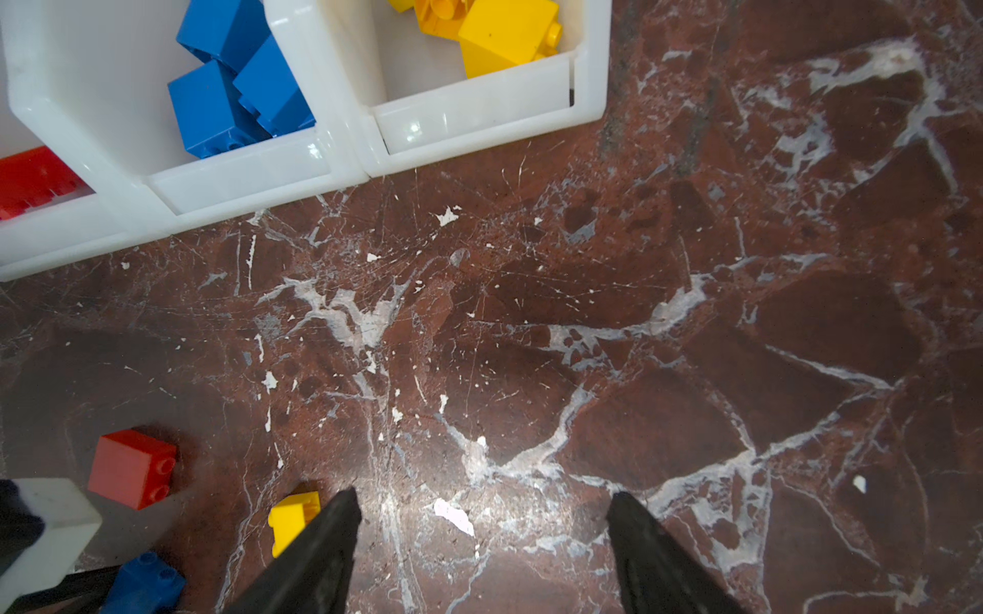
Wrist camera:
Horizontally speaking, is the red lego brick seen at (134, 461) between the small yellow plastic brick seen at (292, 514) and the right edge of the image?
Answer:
No
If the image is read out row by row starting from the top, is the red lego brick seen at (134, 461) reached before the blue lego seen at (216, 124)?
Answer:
No
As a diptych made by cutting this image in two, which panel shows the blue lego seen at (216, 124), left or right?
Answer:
Left
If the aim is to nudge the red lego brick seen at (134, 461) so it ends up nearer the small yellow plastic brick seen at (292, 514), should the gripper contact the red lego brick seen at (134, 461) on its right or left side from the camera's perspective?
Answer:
Left
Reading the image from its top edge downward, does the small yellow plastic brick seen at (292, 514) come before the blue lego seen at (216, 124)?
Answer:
No
